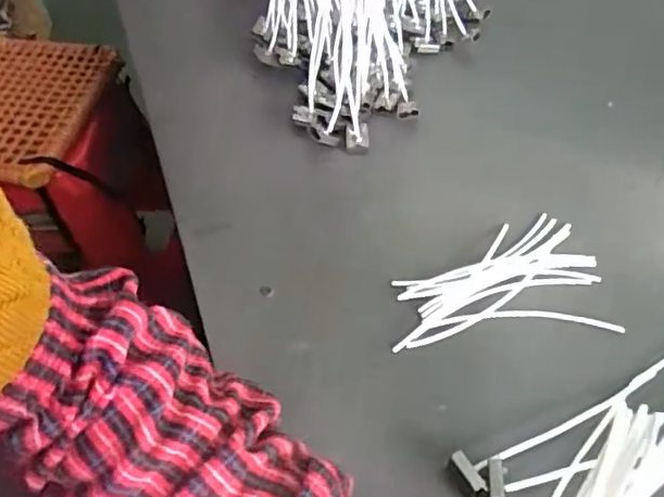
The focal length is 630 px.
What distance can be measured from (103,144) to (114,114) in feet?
0.208

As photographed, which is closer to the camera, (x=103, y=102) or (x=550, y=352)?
(x=550, y=352)

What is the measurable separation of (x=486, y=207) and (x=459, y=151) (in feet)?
0.317

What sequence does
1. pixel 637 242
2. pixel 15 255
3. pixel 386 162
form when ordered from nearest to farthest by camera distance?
pixel 15 255
pixel 637 242
pixel 386 162

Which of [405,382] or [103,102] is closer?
[405,382]

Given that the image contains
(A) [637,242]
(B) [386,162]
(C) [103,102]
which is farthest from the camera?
(C) [103,102]

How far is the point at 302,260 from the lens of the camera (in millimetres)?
648

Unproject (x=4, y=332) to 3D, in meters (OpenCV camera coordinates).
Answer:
(-0.132, 0.033, 0.279)

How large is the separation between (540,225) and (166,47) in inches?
22.62

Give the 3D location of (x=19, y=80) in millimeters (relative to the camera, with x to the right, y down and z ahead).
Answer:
(-524, -288, 1120)

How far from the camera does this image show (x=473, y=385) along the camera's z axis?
21.62 inches

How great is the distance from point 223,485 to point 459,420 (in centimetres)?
25.8

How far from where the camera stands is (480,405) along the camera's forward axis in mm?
537

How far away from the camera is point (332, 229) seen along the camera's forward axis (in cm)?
67.1

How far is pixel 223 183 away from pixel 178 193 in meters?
0.049

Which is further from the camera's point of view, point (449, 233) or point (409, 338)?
point (449, 233)

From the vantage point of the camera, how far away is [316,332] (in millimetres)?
596

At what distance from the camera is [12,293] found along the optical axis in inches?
11.21

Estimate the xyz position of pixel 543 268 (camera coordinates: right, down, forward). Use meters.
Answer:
(0.213, 0.020, 0.610)

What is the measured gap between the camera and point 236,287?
2.076ft

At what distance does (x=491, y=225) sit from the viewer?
0.651 meters

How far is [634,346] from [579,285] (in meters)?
0.078

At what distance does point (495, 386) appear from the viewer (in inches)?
21.47
